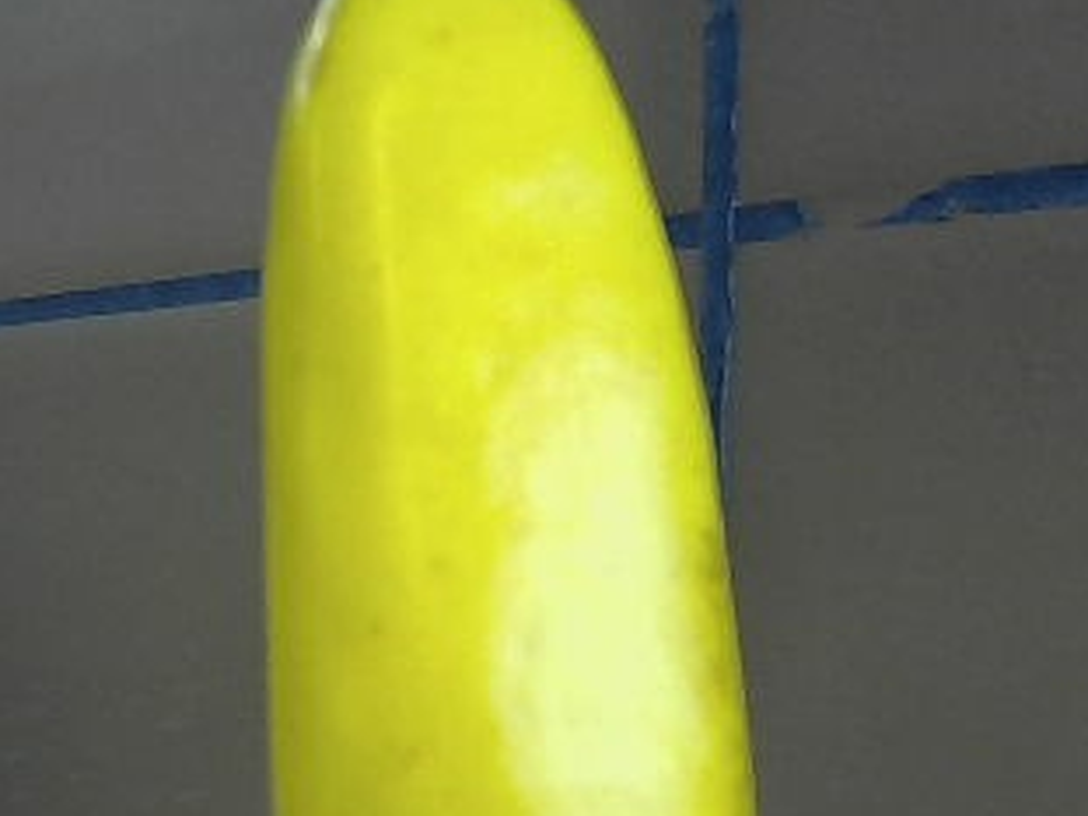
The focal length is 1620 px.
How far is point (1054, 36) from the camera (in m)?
0.383
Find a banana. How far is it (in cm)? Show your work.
Pixel: (505, 663)
Edges: (269, 649), (731, 628)
Size in pixels = √((731 − 269)² + (649 − 628)²) = 462 px
Actual size ≈ 3.4 cm
Depth = focal length × actual size / size in pixels = 1620 × 3.4 / 462 = 11.9 cm
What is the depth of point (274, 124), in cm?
53.1
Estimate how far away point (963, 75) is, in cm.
39.6
